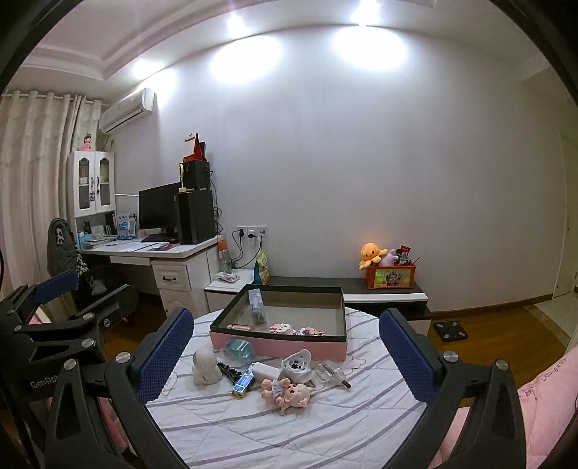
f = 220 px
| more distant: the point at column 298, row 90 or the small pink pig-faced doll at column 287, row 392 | the point at column 298, row 90 |
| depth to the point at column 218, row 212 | 1.65 m |
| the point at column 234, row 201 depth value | 1.60 m |
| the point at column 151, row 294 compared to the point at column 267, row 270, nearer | the point at column 267, row 270 |
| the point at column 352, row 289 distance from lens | 1.36 m |
